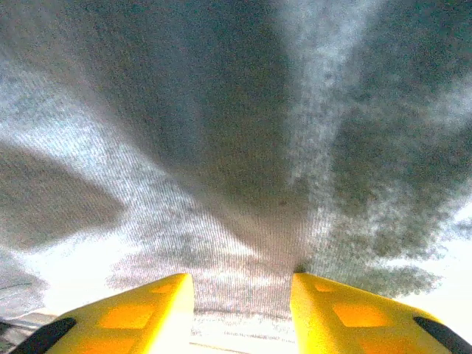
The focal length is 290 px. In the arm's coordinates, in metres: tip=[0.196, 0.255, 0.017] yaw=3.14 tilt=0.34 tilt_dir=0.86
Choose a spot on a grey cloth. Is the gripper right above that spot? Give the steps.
Grey cloth: pixel (241, 145)
Where the gripper would land: (247, 262)
Gap right in the picture ≈ -0.002 m
Gap up in the picture ≈ 0.049 m
Picture right, in the arm's axes = (cos(yaw), sin(yaw)) = (cos(3.14), sin(3.14)) = (-1.000, 0.002)
Picture up, in the arm's axes = (-sin(yaw), cos(yaw)) = (-0.002, -1.000)
Move = gap right × picture right + gap up × picture up = -0.002 × (-1.000, 0.002) + 0.049 × (-0.002, -1.000) = (0.002, -0.049) m
Target = tip + move = (0.196, 0.255) + (0.002, -0.049) = (0.198, 0.206) m
Distance to move = √(0.002² + (-0.049)²) = 0.049 m
Lined up (within 0.02 m)? 0.049 ≥ 0.02, so no
